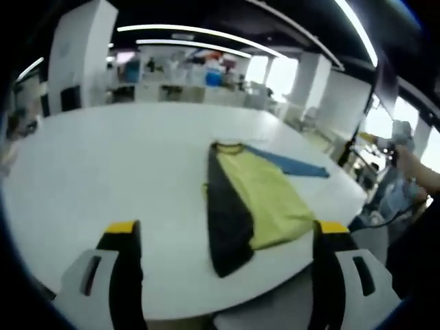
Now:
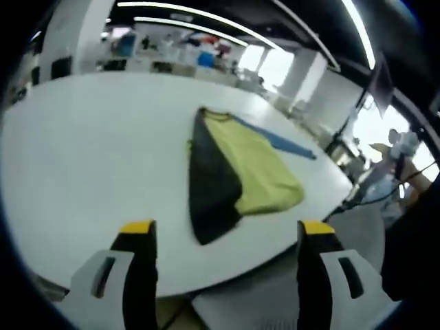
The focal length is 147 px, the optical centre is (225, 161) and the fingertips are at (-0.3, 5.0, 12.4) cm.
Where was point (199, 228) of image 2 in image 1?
[218, 264]
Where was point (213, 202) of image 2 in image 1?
[229, 242]
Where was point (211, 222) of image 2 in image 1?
[228, 259]
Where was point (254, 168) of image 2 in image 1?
[265, 203]
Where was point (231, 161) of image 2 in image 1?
[244, 198]
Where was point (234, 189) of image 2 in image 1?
[247, 227]
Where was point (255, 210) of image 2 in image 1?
[267, 244]
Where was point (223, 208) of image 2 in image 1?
[238, 246]
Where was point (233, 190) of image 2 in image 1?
[246, 228]
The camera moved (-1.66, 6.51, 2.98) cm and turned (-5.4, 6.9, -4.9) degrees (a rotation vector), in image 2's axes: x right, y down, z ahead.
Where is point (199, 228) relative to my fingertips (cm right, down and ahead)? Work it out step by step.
In image 1: (218, 264)
Lens distortion: too large to triangulate
Estimated depth ≈ 19.8 cm
Right of the camera ≈ -3.8 cm
Down from the camera ≈ 10.0 cm
From the fingertips = (right, down, depth) - fingertips = (-3.8, 10.0, 19.8) - (-0.3, 5.0, 12.4) = (-3.5, 5.0, 7.4) cm
Between the fingers? no
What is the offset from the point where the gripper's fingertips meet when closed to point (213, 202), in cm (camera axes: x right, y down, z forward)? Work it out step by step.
In image 1: (229, 242)
Lens distortion: too large to triangulate
Estimated depth ≈ 24.0 cm
Right of the camera ≈ -2.0 cm
Down from the camera ≈ 7.0 cm
From the fingertips = (right, down, depth) - fingertips = (-2.0, 7.0, 24.0) - (-0.3, 5.0, 12.4) = (-1.7, 2.0, 11.6) cm
Between the fingers? no
